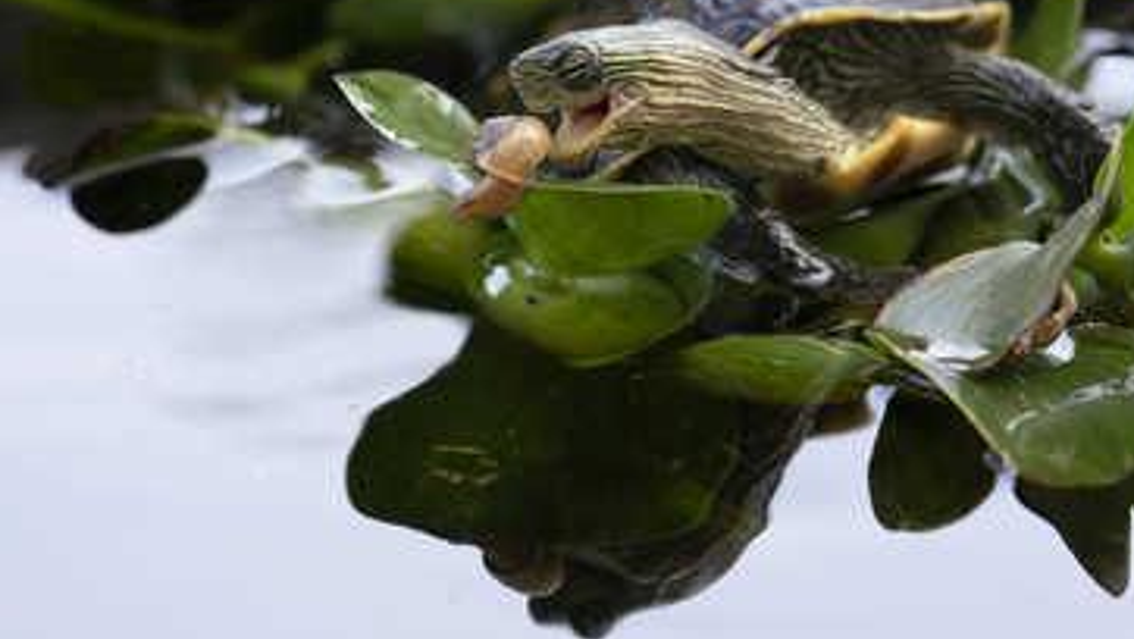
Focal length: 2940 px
<question>I'm wondering how far the green bud at x=587, y=305 is from the turtle at x=787, y=86. Measure in cm. Answer in a sentence.</question>
<answer>As the crow flies, the turtle at x=787, y=86 to the green bud at x=587, y=305 is 6.8 cm.</answer>
<question>How long would a straight line from the spot at pixel x=186, y=26 to the spot at pixel x=358, y=449 be in cm? Answer in a sentence.</question>
<answer>Measured point to point, the spot at pixel x=186, y=26 and the spot at pixel x=358, y=449 are 22.4 cm apart.</answer>
<question>I need the actual distance from the spot at pixel x=681, y=89 to the spot at pixel x=1, y=471, not the on-screen one. Measure in cm. Answer in a sentence.</question>
<answer>The estimated distance from the spot at pixel x=1, y=471 to the spot at pixel x=681, y=89 is 15.7 cm.</answer>
